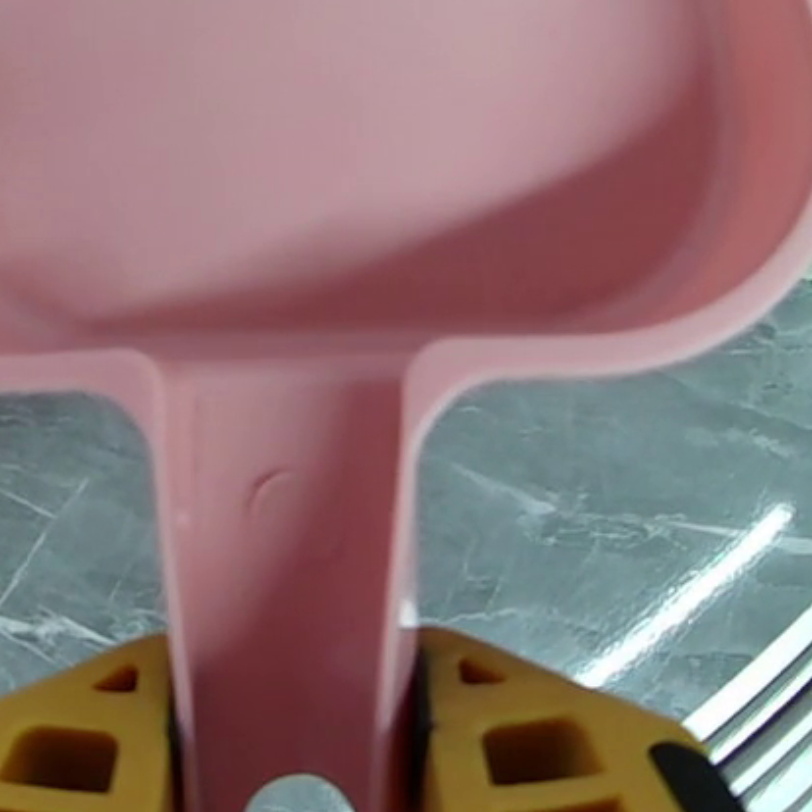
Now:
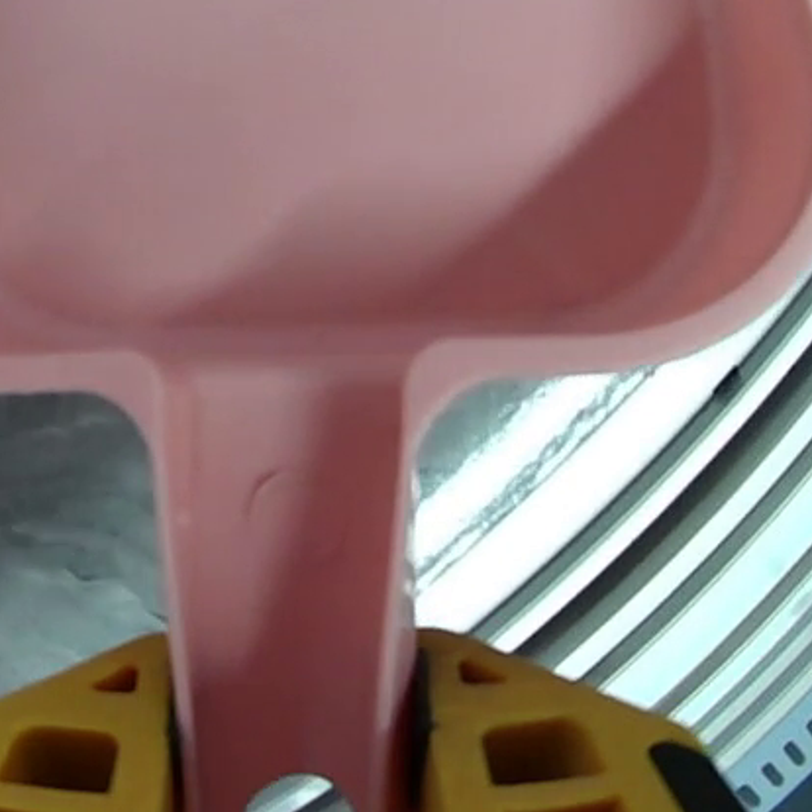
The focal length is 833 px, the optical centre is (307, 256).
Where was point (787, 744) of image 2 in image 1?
out of view
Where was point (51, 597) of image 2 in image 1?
hidden
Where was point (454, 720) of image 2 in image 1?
on the gripper
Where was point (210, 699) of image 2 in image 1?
on the gripper
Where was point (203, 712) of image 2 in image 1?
on the gripper
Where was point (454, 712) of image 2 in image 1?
on the gripper
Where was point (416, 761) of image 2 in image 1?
on the gripper
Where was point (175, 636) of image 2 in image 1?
on the gripper
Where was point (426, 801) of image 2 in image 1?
on the gripper
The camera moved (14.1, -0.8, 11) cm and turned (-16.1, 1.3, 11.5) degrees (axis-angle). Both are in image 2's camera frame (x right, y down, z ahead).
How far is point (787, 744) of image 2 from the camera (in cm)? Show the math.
Match in image 1: out of view, so can't triangulate
Estimated depth ≈ 20.5 cm
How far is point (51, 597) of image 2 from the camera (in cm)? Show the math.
Match in image 1: hidden, so can't triangulate
Estimated depth ≈ 20.2 cm
